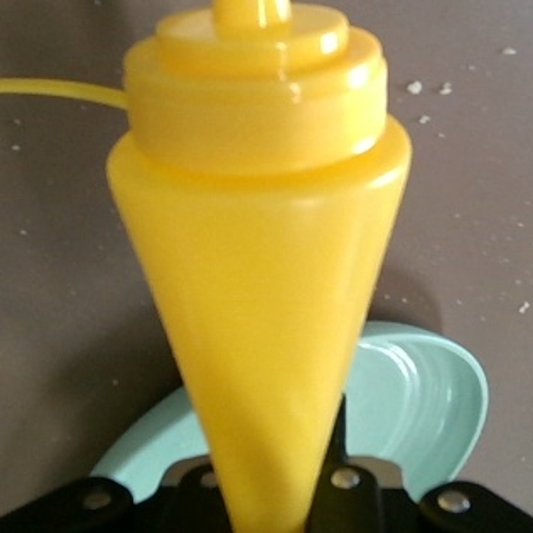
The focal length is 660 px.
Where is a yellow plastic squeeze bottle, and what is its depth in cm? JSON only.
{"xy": [260, 164], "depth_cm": 8.3}
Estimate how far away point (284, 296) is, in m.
0.09
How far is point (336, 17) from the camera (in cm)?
9.2
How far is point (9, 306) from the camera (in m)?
0.19
